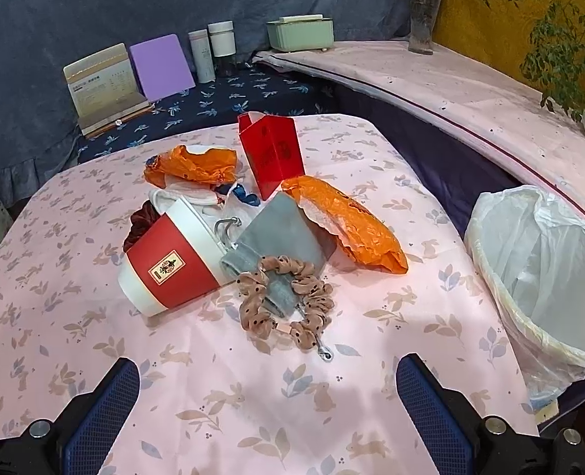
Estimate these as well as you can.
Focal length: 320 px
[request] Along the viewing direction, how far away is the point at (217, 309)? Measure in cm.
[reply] 26.2cm
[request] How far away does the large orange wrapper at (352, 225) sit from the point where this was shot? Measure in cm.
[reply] 26.4cm
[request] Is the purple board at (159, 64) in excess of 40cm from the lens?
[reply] yes
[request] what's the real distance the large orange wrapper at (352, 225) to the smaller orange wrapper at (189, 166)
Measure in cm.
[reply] 15.2cm
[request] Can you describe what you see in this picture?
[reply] A pile of mixed items, including a red and white paper cup, crumpled orange wrappers, a red box and a grey piece of material, sits on a pink patterned surface next to a bin with a clear plastic liner.
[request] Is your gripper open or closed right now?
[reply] It's open.
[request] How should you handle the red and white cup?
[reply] Grip it gently around its sides so that it doesn't get crushed.
